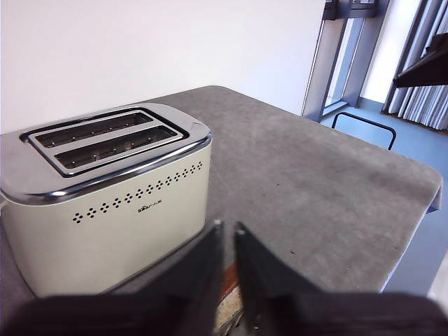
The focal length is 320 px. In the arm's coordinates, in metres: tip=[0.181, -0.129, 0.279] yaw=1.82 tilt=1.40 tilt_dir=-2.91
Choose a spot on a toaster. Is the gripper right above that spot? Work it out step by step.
Toaster: pixel (105, 187)
Spot straight below the gripper: below the picture
Offset right in the picture ≈ -0.115 m
Offset up in the picture ≈ 0.163 m
Picture right, in the arm's axes = (cos(yaw), sin(yaw)) = (cos(1.82), sin(1.82)) = (-0.247, 0.969)
Picture up, in the arm's axes = (-sin(yaw), cos(yaw)) = (-0.969, -0.247)
Move = offset right × picture right + offset up × picture up = -0.115 × (-0.247, 0.969) + 0.163 × (-0.969, -0.247) = (-0.130, -0.152) m
Goal = tip + move = (0.181, -0.129) + (-0.130, -0.152) = (0.051, -0.281) m
Length of the move = √((-0.130)² + (-0.152)²) = 0.200 m
Lined up (within 0.02 m)? 0.200 ≥ 0.02, so no
